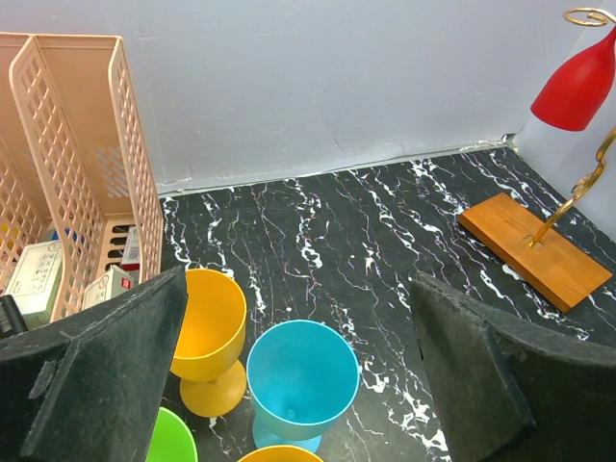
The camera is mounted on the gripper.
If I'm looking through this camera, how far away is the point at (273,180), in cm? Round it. 68cm
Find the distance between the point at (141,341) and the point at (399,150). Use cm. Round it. 73cm
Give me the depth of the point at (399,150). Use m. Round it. 0.77m
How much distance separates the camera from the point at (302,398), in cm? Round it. 36cm
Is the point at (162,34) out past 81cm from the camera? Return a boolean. false
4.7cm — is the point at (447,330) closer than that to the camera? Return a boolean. false
